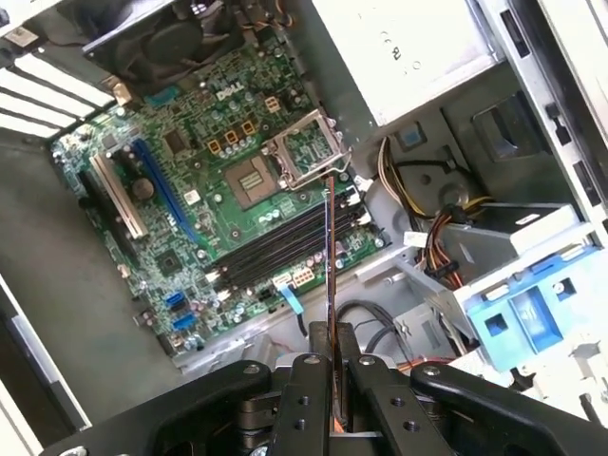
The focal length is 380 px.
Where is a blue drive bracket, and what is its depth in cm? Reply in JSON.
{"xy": [533, 313], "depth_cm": 21.7}
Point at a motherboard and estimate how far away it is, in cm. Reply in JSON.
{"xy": [197, 184], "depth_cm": 36.0}
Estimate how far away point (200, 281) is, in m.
0.368
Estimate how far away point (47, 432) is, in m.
0.216
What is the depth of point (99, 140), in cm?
35.7
